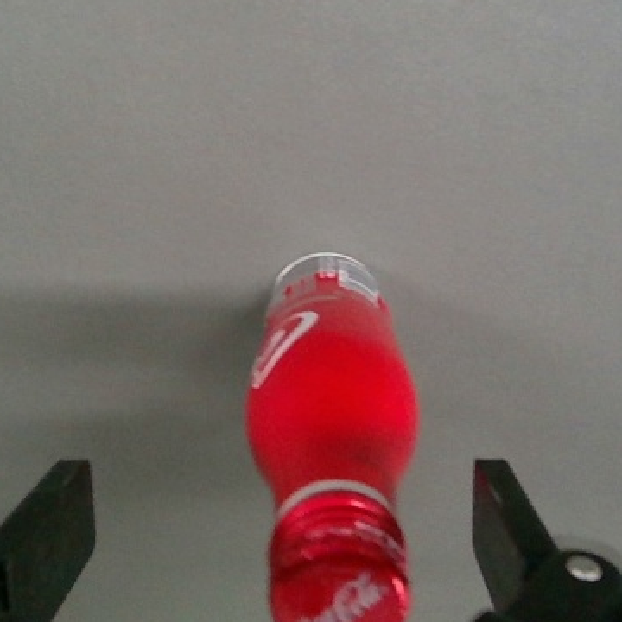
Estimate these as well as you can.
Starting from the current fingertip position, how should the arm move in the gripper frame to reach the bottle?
1.3 cm right, 2.0 cm up, 0.5 cm back
